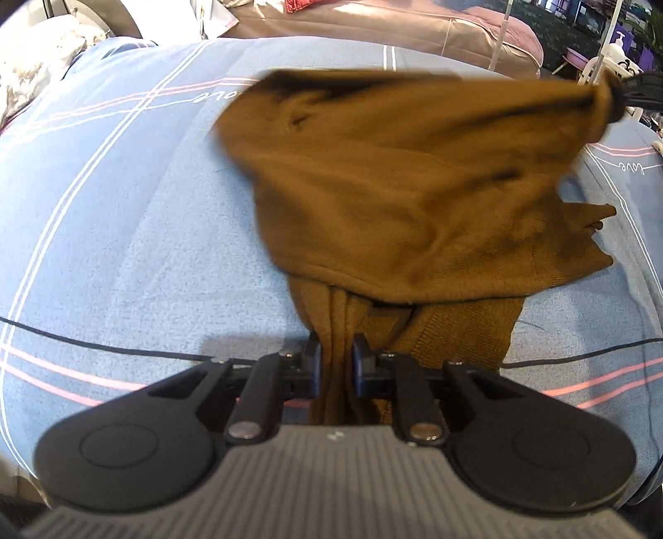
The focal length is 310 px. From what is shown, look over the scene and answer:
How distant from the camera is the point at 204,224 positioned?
19.6 centimetres

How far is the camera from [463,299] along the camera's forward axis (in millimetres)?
157

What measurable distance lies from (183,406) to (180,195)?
18.6 cm

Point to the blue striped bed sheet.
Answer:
(124, 232)

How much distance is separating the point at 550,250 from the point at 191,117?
34.1 centimetres

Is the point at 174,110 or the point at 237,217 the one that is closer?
the point at 237,217

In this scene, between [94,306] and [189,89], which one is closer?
[94,306]

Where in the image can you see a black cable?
[104, 347]

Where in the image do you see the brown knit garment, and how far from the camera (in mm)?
[398, 187], 170 mm

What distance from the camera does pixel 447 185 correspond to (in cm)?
17.8

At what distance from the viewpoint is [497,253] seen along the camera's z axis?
0.173 m

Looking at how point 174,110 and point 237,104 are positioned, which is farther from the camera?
point 174,110

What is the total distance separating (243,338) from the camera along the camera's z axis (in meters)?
0.155

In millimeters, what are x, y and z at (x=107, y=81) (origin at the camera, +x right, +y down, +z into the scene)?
(-360, -295, 328)

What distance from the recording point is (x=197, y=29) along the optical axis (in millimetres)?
716

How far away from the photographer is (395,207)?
16.3cm

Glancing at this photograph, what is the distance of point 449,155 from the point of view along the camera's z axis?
194 mm

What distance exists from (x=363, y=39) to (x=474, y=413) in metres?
1.123

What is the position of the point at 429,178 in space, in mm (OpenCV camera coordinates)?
(60, -54, 178)

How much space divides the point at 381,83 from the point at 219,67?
253 mm
